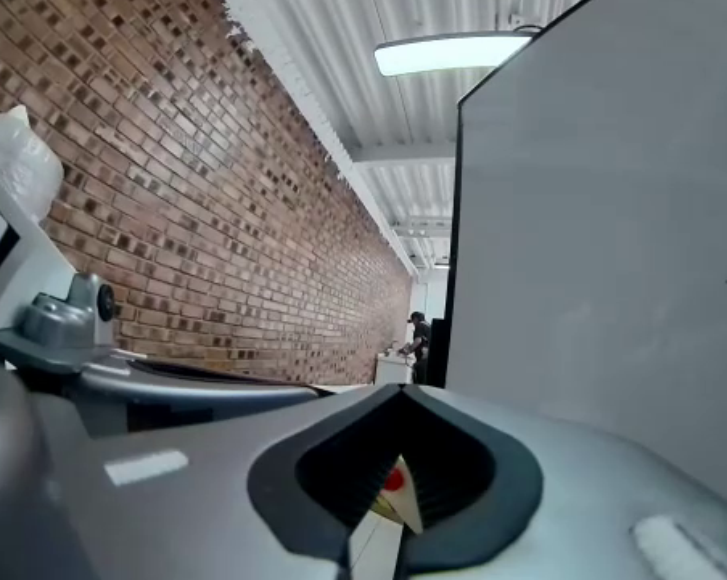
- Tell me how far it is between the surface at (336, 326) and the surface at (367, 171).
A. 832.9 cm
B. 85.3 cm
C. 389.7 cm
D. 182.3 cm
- D
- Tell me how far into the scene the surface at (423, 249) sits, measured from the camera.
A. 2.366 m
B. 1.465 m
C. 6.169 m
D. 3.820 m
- D
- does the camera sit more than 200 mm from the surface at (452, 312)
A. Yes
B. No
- A
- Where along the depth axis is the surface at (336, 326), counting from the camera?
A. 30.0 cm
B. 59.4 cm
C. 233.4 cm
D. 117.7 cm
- C
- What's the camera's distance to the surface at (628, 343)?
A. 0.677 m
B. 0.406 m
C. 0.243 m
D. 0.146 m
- D
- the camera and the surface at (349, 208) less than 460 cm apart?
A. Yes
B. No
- A
